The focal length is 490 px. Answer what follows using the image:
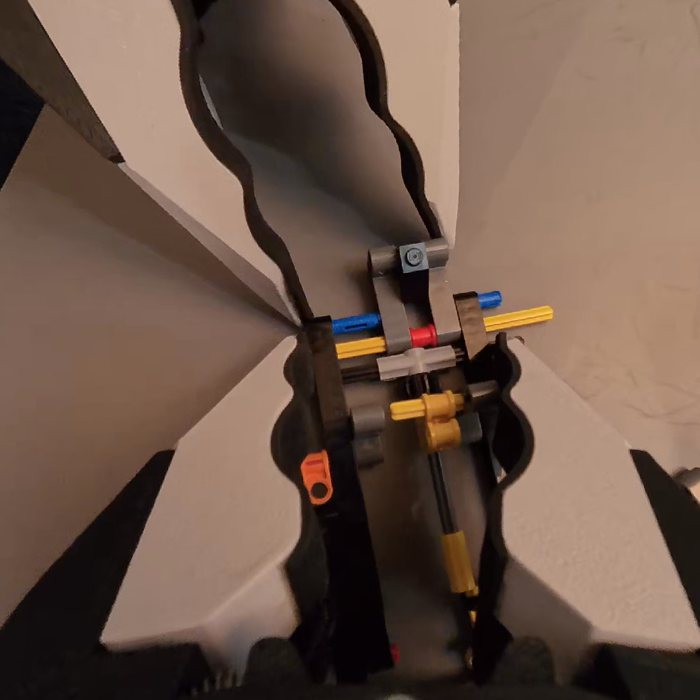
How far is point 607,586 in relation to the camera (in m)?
0.061

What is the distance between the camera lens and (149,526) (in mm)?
77

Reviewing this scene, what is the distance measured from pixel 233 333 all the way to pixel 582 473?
4.65 inches

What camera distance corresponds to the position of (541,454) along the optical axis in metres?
0.085

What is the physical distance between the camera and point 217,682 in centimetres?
6.4

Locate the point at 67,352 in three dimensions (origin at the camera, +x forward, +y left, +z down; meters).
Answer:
(0.169, 0.089, 0.003)

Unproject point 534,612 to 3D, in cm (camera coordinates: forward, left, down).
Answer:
(6.3, -2.6, 3.7)

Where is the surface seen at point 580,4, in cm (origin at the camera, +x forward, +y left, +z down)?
(18.0, -8.5, -12.4)

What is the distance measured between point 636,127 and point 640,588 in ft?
0.541

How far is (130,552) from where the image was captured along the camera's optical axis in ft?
0.240

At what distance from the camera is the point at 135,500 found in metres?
0.082

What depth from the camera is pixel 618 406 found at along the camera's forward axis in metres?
0.147

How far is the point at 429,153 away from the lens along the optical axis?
12.9 cm

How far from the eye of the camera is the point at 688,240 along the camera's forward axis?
15.7cm
